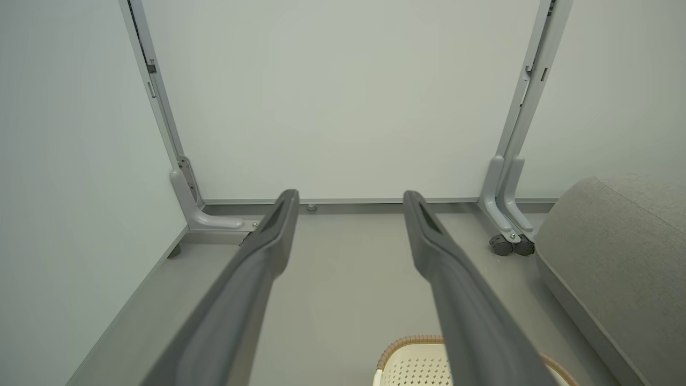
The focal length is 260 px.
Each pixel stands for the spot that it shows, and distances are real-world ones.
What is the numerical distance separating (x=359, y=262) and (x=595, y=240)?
1.788 feet

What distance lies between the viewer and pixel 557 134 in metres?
0.80

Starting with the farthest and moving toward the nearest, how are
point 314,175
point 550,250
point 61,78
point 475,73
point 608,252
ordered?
point 314,175 → point 475,73 → point 550,250 → point 608,252 → point 61,78

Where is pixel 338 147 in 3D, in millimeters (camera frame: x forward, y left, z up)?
(814, 16, 179)

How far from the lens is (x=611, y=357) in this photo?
46.1cm

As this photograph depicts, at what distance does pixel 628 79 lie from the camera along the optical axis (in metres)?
0.71

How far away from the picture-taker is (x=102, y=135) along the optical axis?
484 mm

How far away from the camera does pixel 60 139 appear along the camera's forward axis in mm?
403

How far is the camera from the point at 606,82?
28.14 inches

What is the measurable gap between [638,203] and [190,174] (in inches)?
43.77

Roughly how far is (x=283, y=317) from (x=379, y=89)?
653 millimetres

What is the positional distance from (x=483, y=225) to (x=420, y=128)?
0.43 m

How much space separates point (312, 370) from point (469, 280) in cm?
58.2

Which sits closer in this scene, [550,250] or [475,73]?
[550,250]

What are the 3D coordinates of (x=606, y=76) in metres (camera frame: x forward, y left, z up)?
(0.706, -0.750, 0.366)

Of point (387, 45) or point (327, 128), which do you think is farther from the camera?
point (327, 128)

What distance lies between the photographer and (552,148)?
0.82 metres

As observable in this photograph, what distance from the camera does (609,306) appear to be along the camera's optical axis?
0.46 metres

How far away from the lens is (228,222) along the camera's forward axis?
803 mm

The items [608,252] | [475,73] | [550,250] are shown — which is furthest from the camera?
[475,73]

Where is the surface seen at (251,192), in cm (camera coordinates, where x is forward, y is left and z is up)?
(89.6, 31.7, 4.3)

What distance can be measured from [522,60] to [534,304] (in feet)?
2.14
